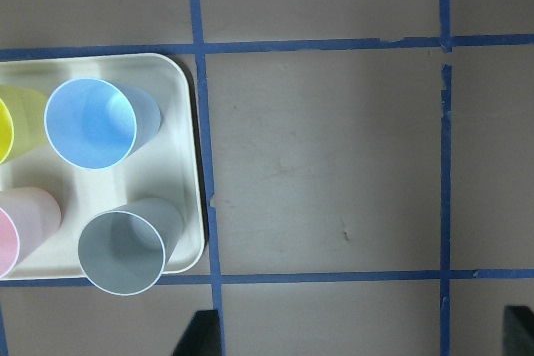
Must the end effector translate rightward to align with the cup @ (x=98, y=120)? No.
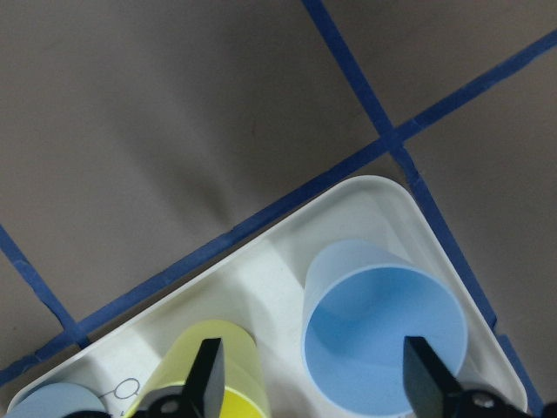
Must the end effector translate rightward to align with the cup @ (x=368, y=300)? Yes.
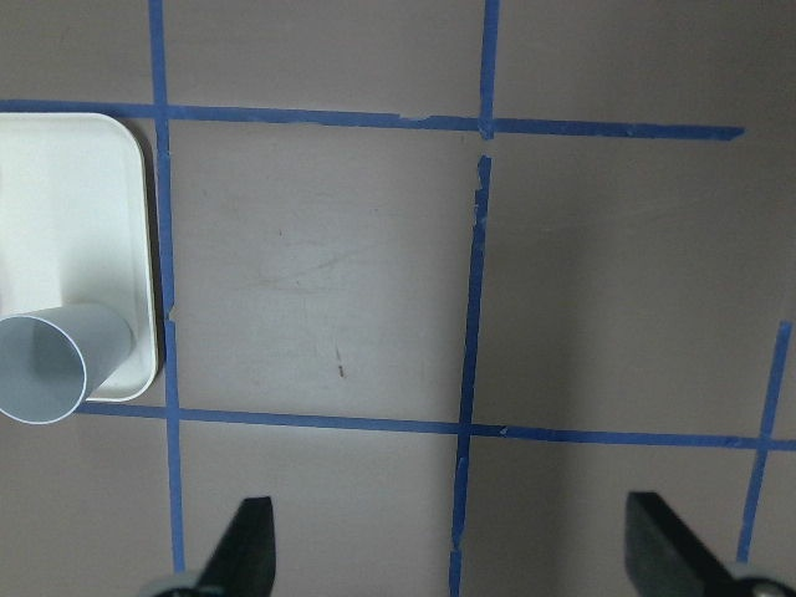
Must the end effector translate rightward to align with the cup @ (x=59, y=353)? No.
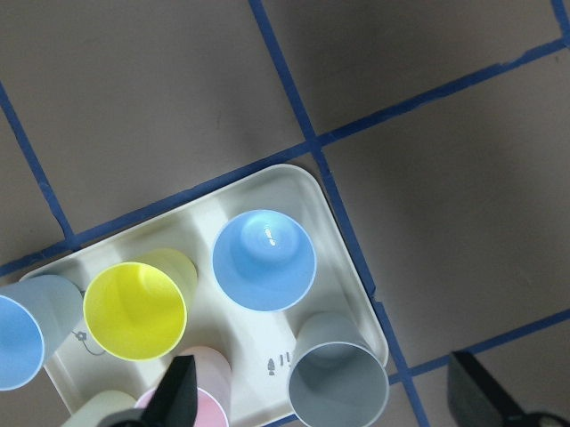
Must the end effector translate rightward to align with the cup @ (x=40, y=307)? No.
